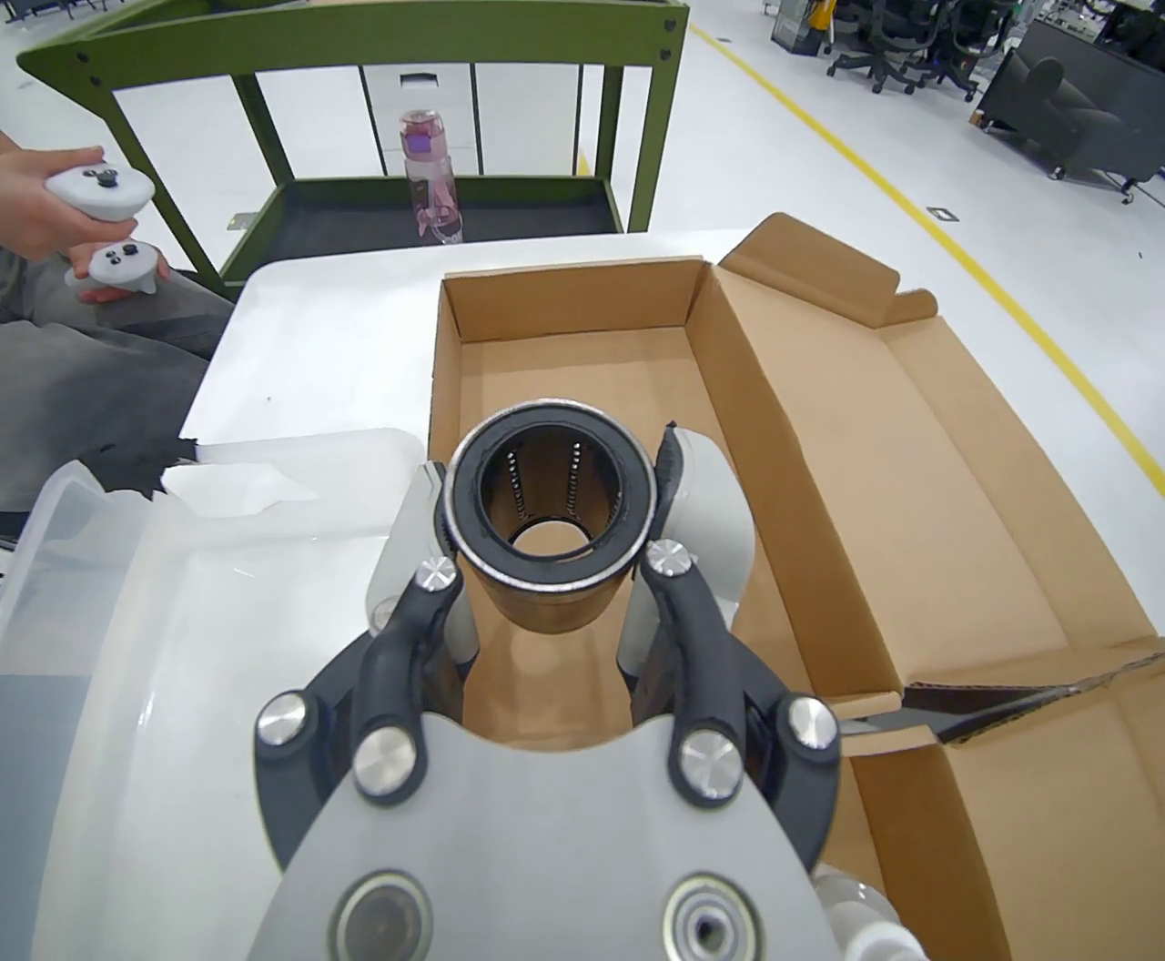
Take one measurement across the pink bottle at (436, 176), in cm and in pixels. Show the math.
Physical size ≈ 7.1 cm
Opposite edges: (409, 181), (453, 173)
Size in the image = sqrt((453 - 409)^2 + (181 - 173)^2) = 45 px
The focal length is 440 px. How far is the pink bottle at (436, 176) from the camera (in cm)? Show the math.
Depth = focal length * physical size / size in the image = 440 * 7.1 / 45 = 69.4 cm
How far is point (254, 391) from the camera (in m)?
0.370
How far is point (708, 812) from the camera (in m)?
0.053
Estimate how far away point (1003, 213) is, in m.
1.843
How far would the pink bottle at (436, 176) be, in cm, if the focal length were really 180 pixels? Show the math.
Depth = focal length * physical size / size in the image = 180 * 7.1 / 45 = 28.4 cm
